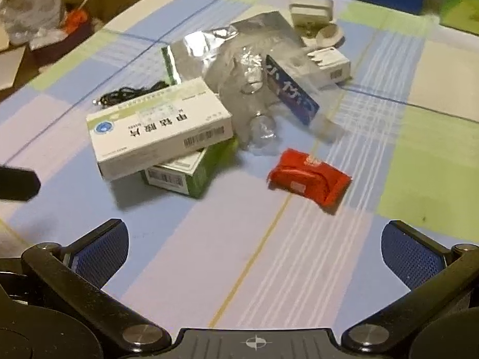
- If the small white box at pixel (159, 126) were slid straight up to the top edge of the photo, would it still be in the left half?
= yes
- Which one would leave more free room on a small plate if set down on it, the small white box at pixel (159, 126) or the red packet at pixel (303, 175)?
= the red packet
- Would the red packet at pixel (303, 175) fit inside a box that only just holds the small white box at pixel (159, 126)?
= yes
